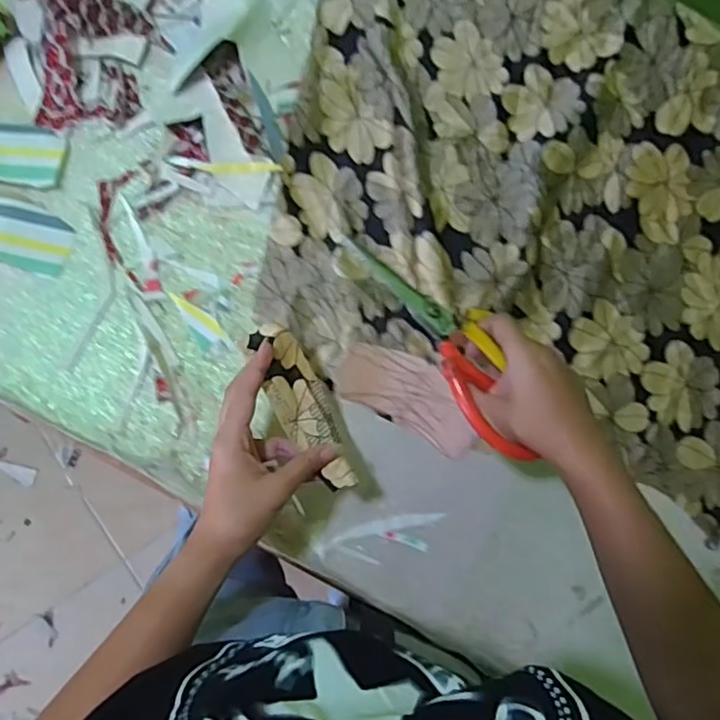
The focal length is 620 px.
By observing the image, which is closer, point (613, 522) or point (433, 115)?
point (613, 522)

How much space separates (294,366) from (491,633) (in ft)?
0.902

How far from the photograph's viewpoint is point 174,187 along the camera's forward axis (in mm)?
527

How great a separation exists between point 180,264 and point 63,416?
162 millimetres

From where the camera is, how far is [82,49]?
530 mm

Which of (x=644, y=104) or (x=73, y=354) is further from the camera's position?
(x=644, y=104)

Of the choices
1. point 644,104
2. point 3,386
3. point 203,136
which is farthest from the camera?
point 644,104

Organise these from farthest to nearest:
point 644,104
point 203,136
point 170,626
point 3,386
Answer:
point 644,104 → point 203,136 → point 3,386 → point 170,626

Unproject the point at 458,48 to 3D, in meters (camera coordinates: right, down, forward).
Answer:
(0.083, -0.273, 0.575)

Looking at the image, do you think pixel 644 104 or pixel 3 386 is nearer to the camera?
pixel 3 386

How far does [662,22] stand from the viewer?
1.950ft

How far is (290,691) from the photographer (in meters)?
0.259

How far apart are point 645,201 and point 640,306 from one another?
0.092 meters

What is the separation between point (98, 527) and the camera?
1.191m

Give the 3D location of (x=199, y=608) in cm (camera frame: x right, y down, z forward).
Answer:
(-10.3, 15.9, 37.5)

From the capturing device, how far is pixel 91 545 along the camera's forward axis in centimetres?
118.3

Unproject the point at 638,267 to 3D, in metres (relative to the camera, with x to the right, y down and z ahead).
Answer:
(0.239, -0.078, 0.568)

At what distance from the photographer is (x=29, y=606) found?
113.3 centimetres

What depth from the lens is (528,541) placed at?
0.525 metres

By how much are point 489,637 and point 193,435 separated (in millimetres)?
296

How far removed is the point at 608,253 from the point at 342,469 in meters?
0.310

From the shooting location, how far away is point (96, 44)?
0.533 m

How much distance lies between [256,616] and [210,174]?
0.364m
